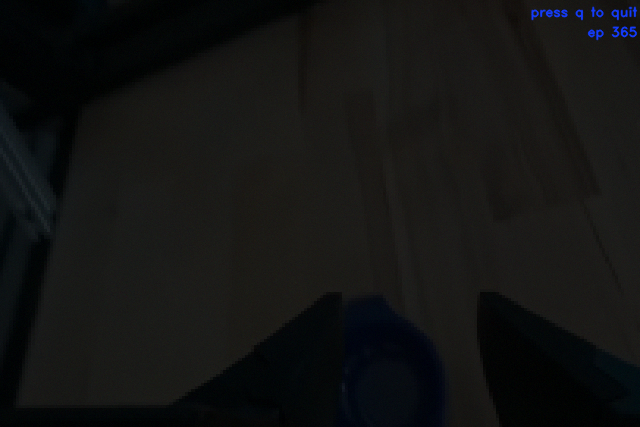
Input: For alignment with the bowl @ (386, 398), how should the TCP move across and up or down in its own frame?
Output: 0.004 m to the left, 0.067 m down
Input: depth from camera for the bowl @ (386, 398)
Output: 0.177 m
